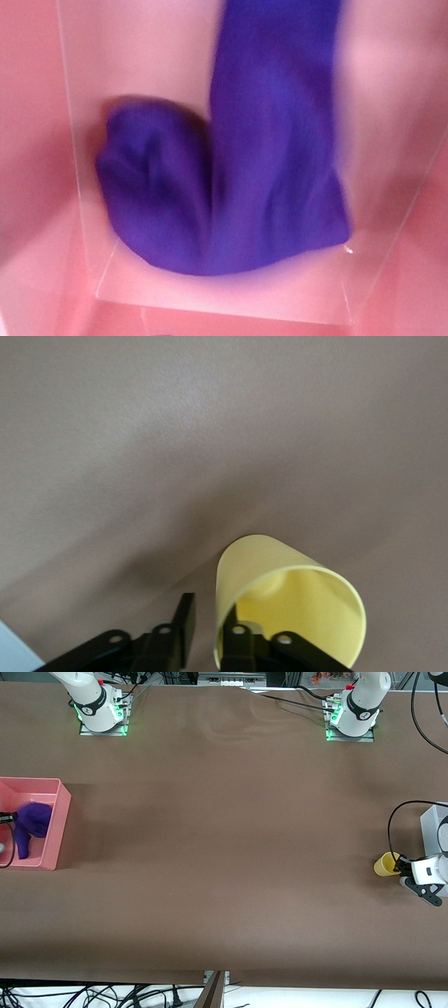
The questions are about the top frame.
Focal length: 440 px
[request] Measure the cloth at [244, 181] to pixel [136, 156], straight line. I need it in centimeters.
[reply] approx. 6.8 cm
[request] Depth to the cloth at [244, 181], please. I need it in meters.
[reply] approx. 0.245 m
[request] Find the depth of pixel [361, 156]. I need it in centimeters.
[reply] approx. 27.1 cm
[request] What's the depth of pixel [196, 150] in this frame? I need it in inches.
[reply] approx. 10.2 in
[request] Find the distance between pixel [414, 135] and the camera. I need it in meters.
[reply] approx. 0.260 m
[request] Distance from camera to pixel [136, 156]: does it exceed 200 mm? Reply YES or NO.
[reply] YES
